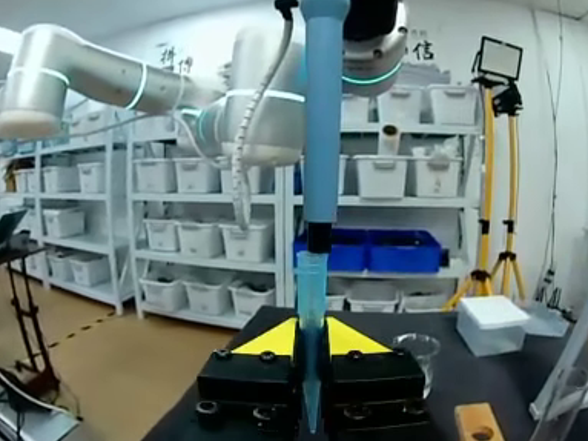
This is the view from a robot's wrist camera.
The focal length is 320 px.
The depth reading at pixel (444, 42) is 2.02 metres.
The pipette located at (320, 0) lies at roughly 0.08 metres from the camera.
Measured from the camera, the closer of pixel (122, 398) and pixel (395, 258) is pixel (122, 398).
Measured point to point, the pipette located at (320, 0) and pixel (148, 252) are 2.39 metres apart.
